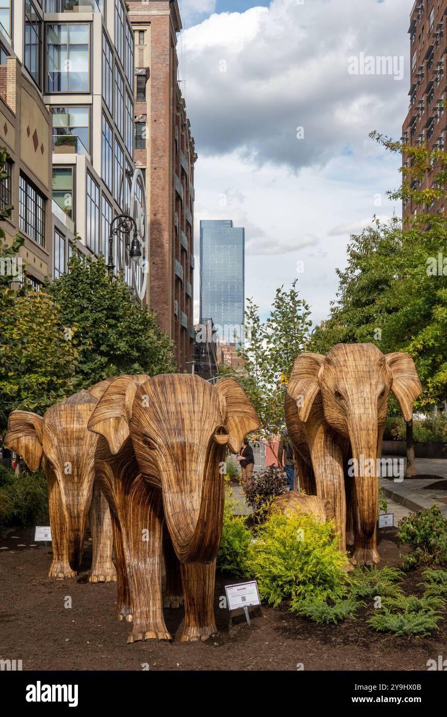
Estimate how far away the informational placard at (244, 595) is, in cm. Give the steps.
Endpoints: (226, 597), (258, 592)
Actual span ≈ 28.5 cm
Span in the image = √((258 − 226)² + (597 − 592)²) = 32 px
Focal length ≈ 750 px
Distance = focal length × actual span / span in the image = 750 × 28.5 / 32 = 668.0 cm
